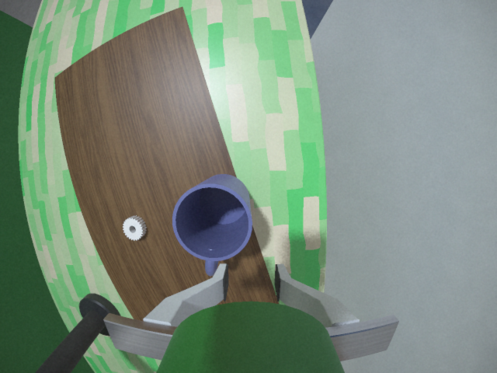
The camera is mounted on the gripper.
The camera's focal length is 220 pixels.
The side offset from the fingertips to the mug works out to 1.9 in left.
The lateral and vertical move bringing the gripper in line with the spot at (413, 267) is 14.0 in right and 5.9 in down.
For alignment with the spot at (123, 150), the direction of travel is left.
The left/right displacement of the gear relative to the tool tip is 6.7 in left.
In the plane at right angles to the fingers, the tool must move to align with the spot at (276, 81) by 1.2 in right and 6.9 in up.
